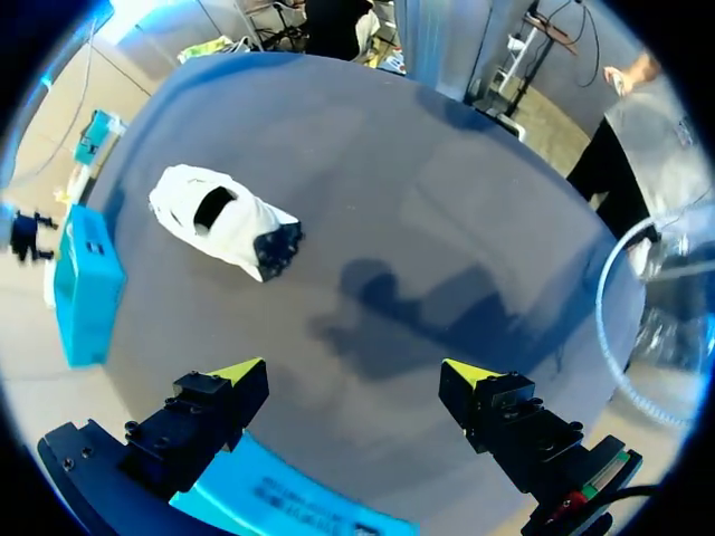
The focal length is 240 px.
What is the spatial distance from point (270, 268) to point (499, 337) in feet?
0.991

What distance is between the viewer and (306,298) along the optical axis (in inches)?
11.37

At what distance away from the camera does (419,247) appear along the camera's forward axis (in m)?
0.282

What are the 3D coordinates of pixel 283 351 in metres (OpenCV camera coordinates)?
(-0.093, 0.100, 0.284)

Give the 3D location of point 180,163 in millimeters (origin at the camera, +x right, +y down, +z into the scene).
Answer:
(-362, -228, 350)

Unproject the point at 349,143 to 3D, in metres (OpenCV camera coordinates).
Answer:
(-0.009, -0.190, 0.309)

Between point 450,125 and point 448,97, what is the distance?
0.247 ft

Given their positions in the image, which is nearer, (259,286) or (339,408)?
(339,408)

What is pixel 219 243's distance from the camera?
19.3cm

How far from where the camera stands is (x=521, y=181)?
27.6 cm

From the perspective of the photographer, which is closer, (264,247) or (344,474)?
(264,247)

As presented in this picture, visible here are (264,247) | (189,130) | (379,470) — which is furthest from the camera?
(189,130)

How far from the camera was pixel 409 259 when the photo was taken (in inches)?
11.08

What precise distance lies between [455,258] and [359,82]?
35.2 centimetres

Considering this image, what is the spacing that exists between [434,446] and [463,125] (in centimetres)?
48.0

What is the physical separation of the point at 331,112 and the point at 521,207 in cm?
33.0

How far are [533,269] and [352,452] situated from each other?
0.356 m

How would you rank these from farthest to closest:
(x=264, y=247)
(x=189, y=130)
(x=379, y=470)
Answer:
(x=189, y=130) > (x=379, y=470) > (x=264, y=247)

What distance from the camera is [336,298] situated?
28.5 cm

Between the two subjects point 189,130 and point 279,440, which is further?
point 189,130

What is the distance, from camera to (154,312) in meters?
0.315

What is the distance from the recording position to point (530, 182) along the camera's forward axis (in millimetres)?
274

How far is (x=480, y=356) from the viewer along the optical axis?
0.844 feet
